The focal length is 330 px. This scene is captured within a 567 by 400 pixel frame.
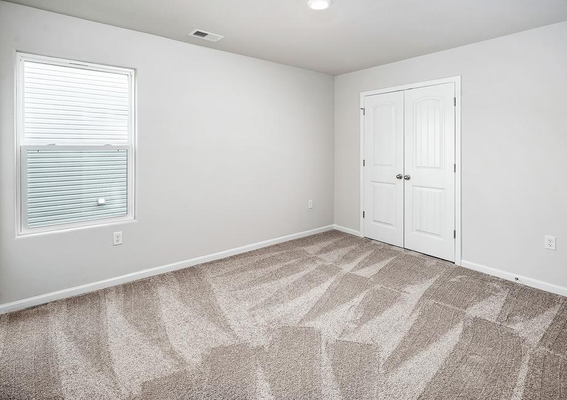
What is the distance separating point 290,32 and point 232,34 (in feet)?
1.88

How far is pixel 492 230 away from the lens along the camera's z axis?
11.4 ft

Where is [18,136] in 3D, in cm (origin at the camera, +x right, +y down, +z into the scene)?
(-216, -52, 267)

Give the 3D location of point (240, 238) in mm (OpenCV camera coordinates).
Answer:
(-551, 488, 4148)

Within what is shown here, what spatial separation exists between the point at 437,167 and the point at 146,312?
3.48 m

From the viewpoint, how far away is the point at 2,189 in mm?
2609

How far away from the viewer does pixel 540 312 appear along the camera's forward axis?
268 cm

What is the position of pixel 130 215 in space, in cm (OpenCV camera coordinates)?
(-154, 16, 331)

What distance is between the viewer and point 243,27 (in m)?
3.05

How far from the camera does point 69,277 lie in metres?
2.94

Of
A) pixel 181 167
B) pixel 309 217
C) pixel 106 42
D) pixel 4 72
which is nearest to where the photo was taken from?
pixel 4 72

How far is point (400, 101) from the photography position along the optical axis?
4.23 metres

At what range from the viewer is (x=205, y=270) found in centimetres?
359

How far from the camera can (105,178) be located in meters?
3.15

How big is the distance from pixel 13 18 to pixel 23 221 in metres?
1.61

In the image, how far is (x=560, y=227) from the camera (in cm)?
301

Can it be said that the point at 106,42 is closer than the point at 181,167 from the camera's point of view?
Yes

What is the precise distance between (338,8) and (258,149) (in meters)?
1.98

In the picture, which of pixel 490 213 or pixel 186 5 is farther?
pixel 490 213

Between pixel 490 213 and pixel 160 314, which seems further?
pixel 490 213

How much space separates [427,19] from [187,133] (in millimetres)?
2555

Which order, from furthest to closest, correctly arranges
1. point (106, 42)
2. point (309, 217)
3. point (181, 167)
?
point (309, 217), point (181, 167), point (106, 42)

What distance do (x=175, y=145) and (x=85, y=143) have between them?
83 centimetres
